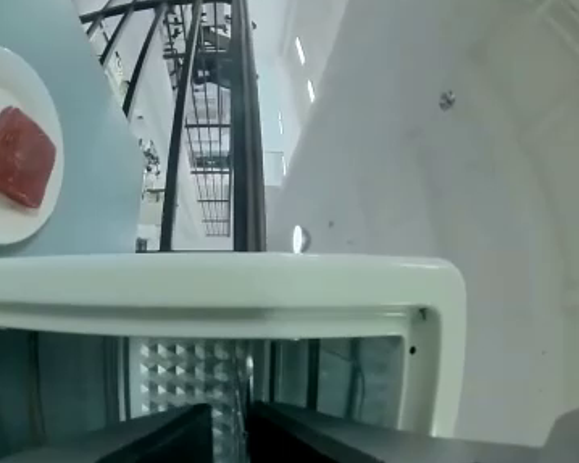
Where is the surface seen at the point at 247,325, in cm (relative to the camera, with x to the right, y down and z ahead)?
(-1.2, 2.9, 7.2)

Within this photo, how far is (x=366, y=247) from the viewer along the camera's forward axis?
4.089 m

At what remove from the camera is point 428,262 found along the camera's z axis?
0.089m

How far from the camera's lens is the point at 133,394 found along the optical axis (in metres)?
0.228

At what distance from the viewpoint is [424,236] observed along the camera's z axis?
10.436 feet

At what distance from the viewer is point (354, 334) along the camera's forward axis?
0.080m

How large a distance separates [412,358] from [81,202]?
1.042ft

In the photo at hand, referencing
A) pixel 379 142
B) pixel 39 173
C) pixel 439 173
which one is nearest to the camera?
pixel 39 173

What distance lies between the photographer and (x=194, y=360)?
0.264m

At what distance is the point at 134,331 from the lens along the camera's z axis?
0.212 feet

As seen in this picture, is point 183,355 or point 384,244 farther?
point 384,244

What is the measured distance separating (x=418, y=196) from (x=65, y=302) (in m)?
3.665

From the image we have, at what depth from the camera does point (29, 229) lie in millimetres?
126

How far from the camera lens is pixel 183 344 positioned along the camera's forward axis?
266 millimetres

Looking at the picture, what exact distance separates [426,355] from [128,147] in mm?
461

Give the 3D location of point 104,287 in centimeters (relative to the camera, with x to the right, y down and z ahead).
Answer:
(-5.6, 1.6, 5.9)

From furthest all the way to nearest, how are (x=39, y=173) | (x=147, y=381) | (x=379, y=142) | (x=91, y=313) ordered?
(x=379, y=142), (x=147, y=381), (x=39, y=173), (x=91, y=313)

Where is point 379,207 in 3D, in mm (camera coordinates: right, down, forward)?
(1358, -382, 3802)

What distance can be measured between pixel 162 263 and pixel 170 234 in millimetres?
514

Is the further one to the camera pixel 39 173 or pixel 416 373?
pixel 39 173

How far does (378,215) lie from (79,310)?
405.6cm

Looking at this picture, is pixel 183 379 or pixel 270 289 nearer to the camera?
pixel 270 289

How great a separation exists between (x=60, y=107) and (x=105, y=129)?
106mm
